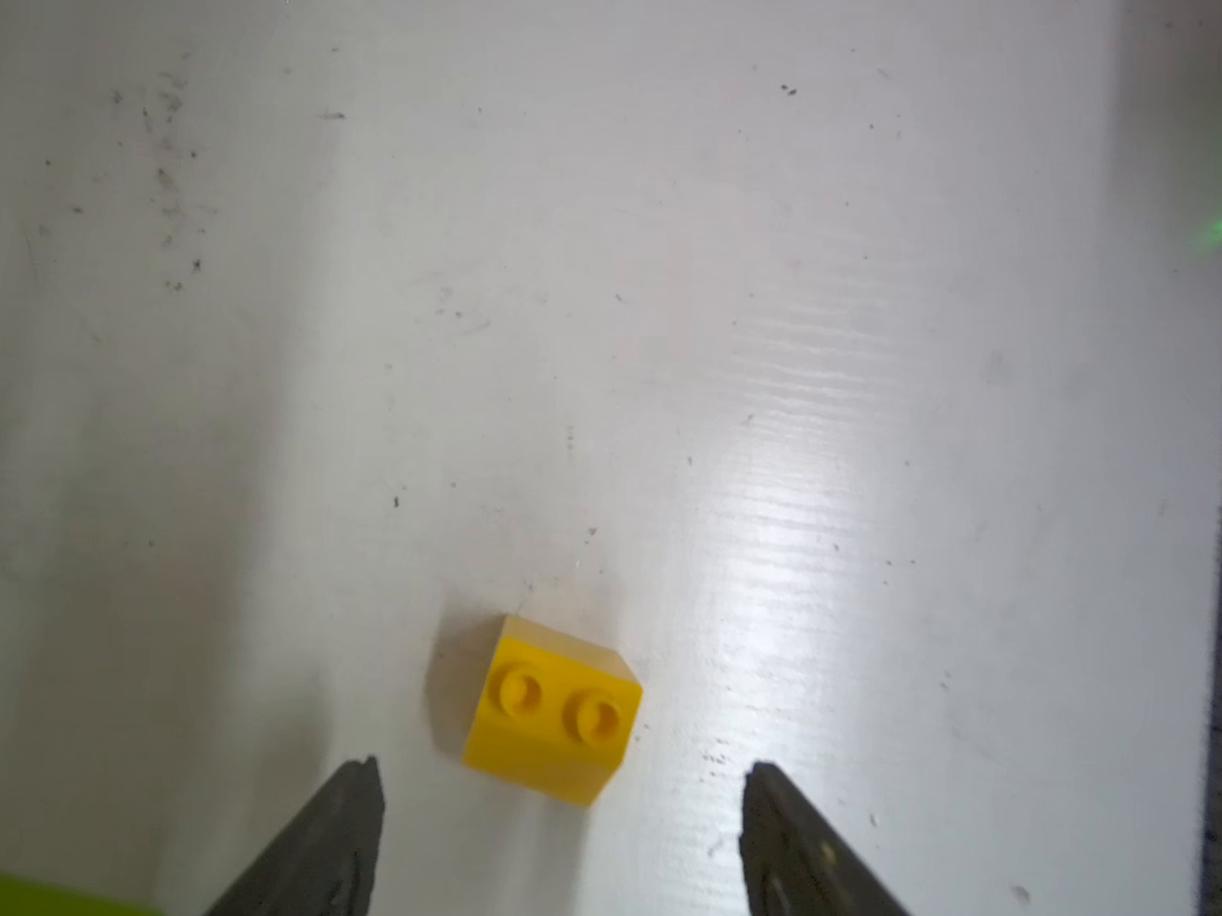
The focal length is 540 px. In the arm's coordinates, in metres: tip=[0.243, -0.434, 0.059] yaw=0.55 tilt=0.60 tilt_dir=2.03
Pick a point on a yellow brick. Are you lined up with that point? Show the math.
Yellow brick: at (553, 716)
Going straight down, the gripper lands at: (559, 766)
Error right in the image ≈ -0.001 m
Error up in the image ≈ 0.009 m
Image right, in the arm's axes = (cos(yaw), sin(yaw)) = (cos(0.55), sin(0.55)) = (0.853, 0.523)
Image up, in the arm's axes = (-sin(yaw), cos(yaw)) = (-0.523, 0.853)
Move = error right × image right + error up × image up = -0.001 × (0.853, 0.523) + 0.009 × (-0.523, 0.853) = (-0.006, 0.007) m
Target = tip + move = (0.243, -0.434) + (-0.006, 0.007) = (0.237, -0.427) m
Length of the move = √((-0.006)² + 0.007²) = 0.009 m
Lined up (within 0.02 m)? 0.009 < 0.02, so yes
